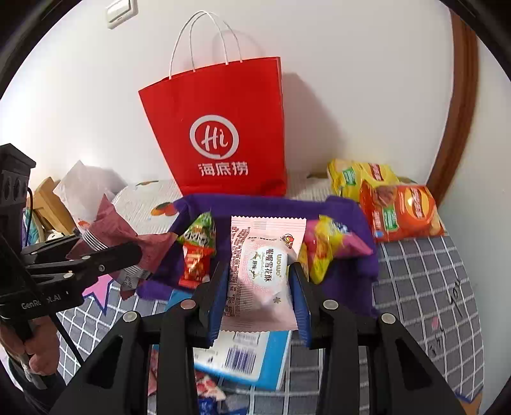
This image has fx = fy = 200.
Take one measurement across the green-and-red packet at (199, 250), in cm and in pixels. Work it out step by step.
True span ≈ 5.2 cm
Endpoints: (183, 251), (215, 250)
Span in the image = √((215 − 183)² + (251 − 250)²) = 32 px
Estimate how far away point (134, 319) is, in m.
0.062
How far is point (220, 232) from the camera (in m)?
0.354
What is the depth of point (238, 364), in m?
0.161
